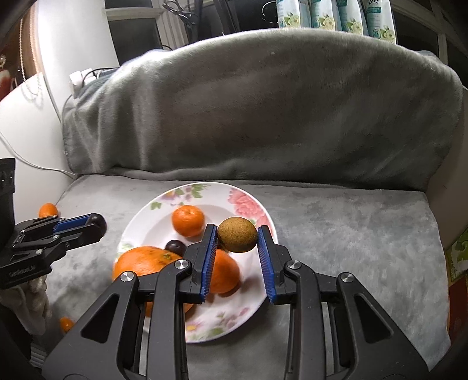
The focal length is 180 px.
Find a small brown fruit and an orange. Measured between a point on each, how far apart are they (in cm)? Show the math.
Small brown fruit: at (237, 236), depth ≈ 11.0 cm
Orange: at (187, 218), depth ≈ 18.3 cm
Offset in the image plane ≈ 5.2 cm
Depth offset = 18.3 − 11.0 = 7.3 cm
Distance = √(offset in the image plane² + depth offset²) = √(5.2² + 7.3²) = 9.0 cm
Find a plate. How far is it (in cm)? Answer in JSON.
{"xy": [208, 321], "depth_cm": 11.3}
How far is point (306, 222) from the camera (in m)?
0.187
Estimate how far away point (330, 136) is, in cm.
17.9
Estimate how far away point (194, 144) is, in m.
0.244
